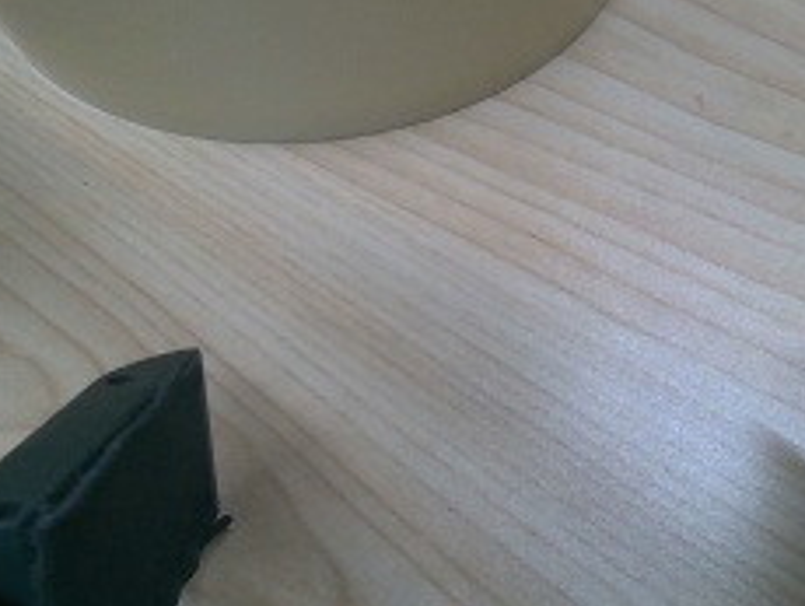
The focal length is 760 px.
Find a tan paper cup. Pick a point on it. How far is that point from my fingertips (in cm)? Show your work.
Where the fingertips would meet: pixel (520, 387), depth ≈ 11.2 cm
Tan paper cup: pixel (236, 22), depth ≈ 10.7 cm
Ahead = object depth − fingertip depth = 10.7 − 11.2 = -0.5 cm
Right of the fingertips ≈ -4.1 cm
Down from the fingertips ≈ -5.2 cm
Total distance = √(ahead² + right² + down²) = √((-0.5)² + (-4.1)² + (-5.2)²) = 6.6 cm
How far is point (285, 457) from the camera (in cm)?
10.4
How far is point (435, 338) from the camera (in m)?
0.113
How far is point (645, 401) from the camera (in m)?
0.108
